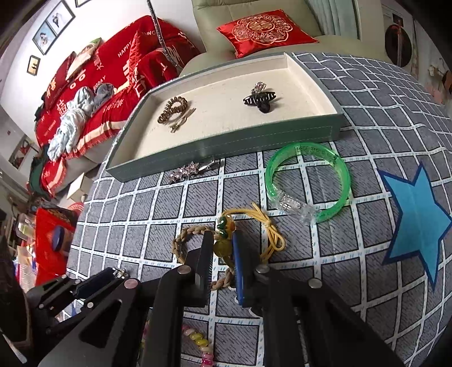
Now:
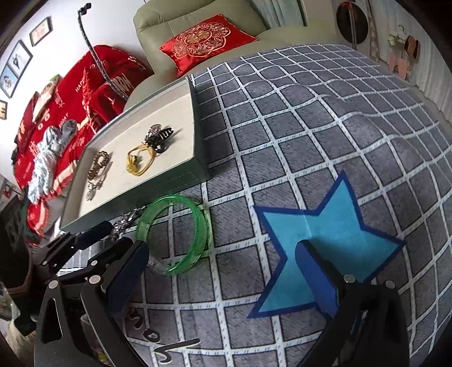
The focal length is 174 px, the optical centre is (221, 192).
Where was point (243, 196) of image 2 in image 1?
[368, 160]
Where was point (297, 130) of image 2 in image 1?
[390, 124]
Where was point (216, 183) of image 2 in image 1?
[343, 144]
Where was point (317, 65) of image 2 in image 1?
[388, 80]
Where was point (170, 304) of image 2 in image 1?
[307, 259]
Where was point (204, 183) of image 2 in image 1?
[332, 142]
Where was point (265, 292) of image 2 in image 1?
[392, 240]
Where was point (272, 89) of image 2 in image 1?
[364, 87]
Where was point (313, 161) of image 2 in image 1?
[404, 149]
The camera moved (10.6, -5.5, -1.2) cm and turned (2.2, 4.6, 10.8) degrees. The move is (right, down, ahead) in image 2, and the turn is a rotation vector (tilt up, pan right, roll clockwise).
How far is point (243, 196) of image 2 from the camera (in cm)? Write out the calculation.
Same point in image 1: (368, 160)
Lens distortion: too large to triangulate
Estimated depth ≈ 14.6 cm
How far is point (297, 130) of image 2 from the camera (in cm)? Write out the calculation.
Same point in image 1: (390, 124)
Lens distortion: too large to triangulate
Estimated depth ≈ 15.7 cm
